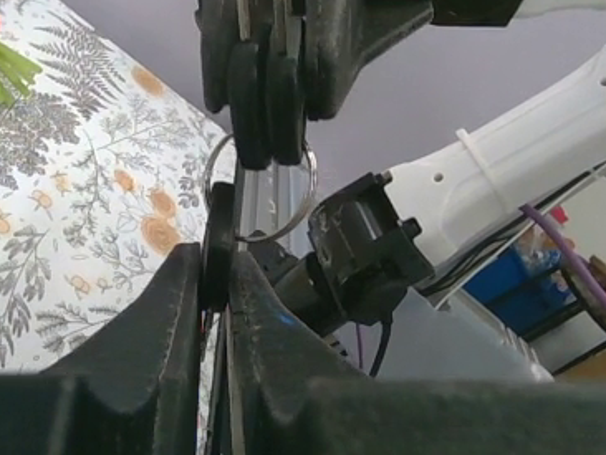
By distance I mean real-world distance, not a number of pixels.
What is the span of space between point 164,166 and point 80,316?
8.36 inches

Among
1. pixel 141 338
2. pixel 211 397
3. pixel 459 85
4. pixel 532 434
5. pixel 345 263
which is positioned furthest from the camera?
pixel 459 85

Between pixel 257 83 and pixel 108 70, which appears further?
pixel 108 70

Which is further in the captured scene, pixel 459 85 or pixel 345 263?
pixel 459 85

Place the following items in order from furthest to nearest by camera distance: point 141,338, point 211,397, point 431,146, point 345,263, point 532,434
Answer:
point 431,146 → point 345,263 → point 211,397 → point 141,338 → point 532,434

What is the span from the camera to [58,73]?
0.534 m

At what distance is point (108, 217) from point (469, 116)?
0.453 meters

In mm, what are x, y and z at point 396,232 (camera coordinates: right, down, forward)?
(63, 3, 461)

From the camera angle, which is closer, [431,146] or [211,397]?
[211,397]

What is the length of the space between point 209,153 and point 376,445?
63.4 cm

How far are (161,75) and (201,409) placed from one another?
40.6cm

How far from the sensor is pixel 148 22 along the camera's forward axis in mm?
665

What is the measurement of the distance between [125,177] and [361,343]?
0.277m

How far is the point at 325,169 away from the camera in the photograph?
80.6cm

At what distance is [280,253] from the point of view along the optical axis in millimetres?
611

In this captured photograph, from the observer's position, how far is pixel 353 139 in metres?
0.779

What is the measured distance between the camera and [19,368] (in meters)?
0.337

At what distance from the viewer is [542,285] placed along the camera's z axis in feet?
8.227

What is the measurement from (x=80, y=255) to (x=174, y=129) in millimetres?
236

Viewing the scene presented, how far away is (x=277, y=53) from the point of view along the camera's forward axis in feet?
0.322

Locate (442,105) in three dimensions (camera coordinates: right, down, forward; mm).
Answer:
(156, -139, 749)

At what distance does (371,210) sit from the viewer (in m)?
0.480

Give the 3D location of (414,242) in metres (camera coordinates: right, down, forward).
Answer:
(0.077, 0.010, 0.469)
